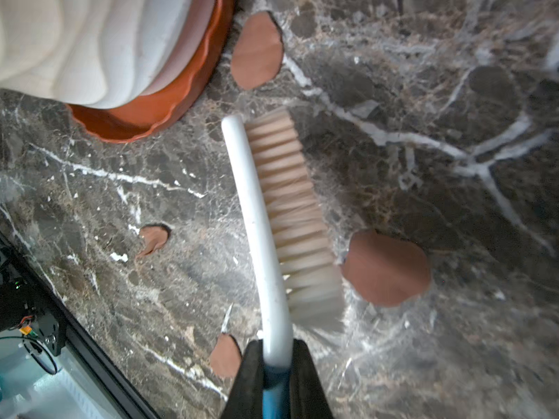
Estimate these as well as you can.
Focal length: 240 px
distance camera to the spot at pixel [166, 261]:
21.7 centimetres
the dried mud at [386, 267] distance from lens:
13.5 centimetres
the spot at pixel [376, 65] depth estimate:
12.6 centimetres
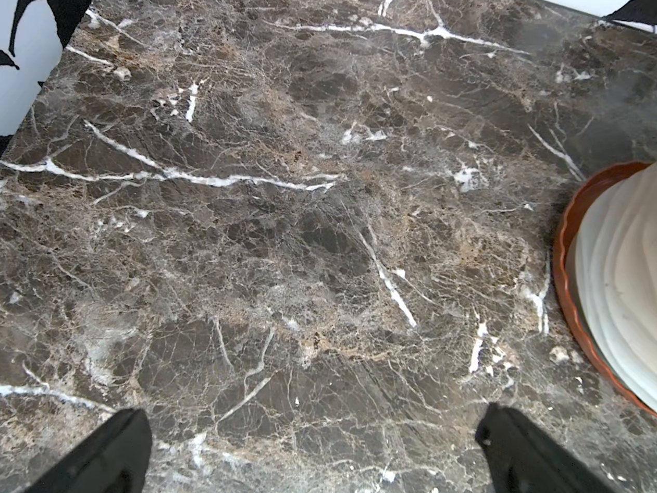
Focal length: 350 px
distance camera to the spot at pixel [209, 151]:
30.8 centimetres
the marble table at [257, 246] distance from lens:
29.2 centimetres
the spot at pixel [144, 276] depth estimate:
27.4 centimetres
